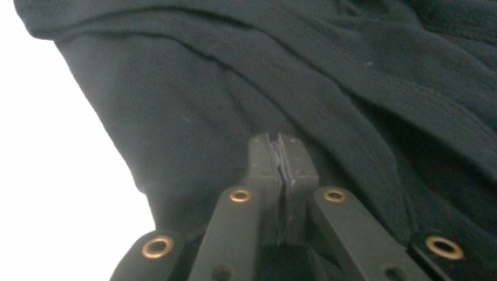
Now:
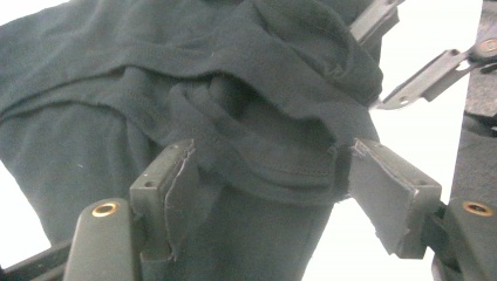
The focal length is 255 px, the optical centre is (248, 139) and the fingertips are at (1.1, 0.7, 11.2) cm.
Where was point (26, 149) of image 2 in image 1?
[113, 81]
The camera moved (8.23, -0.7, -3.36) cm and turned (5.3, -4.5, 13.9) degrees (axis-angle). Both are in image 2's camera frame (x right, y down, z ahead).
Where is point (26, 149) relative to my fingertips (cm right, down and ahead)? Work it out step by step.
Match in image 1: (113, 81)
Lens distortion: small
With the camera's turn undone = (113, 81) rotated by (-5.3, 4.5, -13.9) degrees = (132, 137)
Parallax in x = 132 − 26 = 106 px
Pixels from centre = 132 − 248 = -116 px
Depth = (focal length × move right − pixels from centre × move ahead) / parallax = (255 × 8.23 − (-116) × (-3.36)) / 106 = (2098.65 − 389.76) / 106 = 1708.89 / 106 = 16.1 cm
Right of the camera ≈ -14.2 cm
Down from the camera ≈ 0.6 cm
From the fingertips = (right, down, depth) − fingertips = (-14.2, 0.6, 16.1) − (1.1, 0.7, 11.2) = (-15.3, -0.1, 4.9) cm
Between the fingers? no
